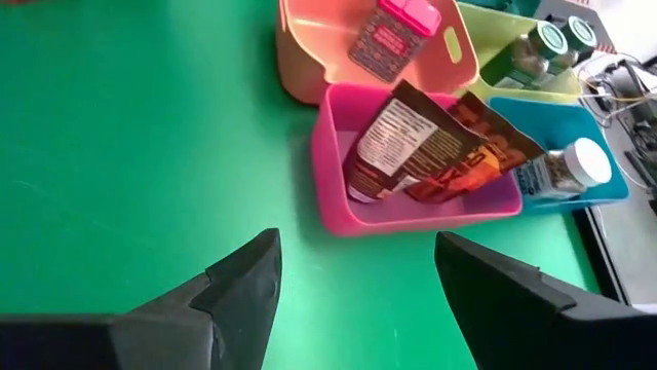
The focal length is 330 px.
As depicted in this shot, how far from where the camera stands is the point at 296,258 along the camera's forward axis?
28.2cm

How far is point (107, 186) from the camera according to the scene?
0.816 feet

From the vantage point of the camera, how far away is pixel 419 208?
0.34 m

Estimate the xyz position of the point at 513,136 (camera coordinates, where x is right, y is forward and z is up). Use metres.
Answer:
(0.139, 0.256, 0.040)

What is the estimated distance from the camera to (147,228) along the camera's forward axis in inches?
9.78

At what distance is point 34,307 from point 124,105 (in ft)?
0.53

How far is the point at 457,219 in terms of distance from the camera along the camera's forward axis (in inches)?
11.05

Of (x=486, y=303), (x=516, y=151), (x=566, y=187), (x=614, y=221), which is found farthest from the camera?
(x=614, y=221)

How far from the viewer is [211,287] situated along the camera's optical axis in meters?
0.07

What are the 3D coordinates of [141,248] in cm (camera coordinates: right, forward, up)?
(-14.1, 24.2, -4.4)

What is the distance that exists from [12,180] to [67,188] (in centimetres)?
3.2

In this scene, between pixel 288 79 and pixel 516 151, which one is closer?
pixel 516 151

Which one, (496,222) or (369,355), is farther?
(496,222)

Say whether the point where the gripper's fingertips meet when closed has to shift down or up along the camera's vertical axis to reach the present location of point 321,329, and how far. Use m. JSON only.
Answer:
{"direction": "down", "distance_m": 0.096}

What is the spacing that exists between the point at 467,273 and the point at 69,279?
252mm

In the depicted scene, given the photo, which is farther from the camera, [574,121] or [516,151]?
[574,121]

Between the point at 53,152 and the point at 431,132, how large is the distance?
0.925 ft

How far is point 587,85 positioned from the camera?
7.945ft

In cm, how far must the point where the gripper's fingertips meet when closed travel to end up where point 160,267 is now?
19.5

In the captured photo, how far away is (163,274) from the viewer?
24.1 cm

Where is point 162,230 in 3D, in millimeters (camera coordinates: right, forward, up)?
(-130, 252, -33)

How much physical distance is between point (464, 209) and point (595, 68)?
3.06m

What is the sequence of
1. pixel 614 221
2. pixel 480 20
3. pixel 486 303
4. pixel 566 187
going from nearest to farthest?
pixel 486 303, pixel 566 187, pixel 480 20, pixel 614 221

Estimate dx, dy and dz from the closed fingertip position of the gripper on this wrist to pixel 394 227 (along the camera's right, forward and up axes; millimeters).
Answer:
(40, 167, -15)

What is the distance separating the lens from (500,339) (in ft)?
0.24

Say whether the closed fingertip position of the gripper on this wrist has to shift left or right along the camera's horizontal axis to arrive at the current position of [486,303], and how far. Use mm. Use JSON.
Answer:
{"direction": "right", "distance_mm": 26}
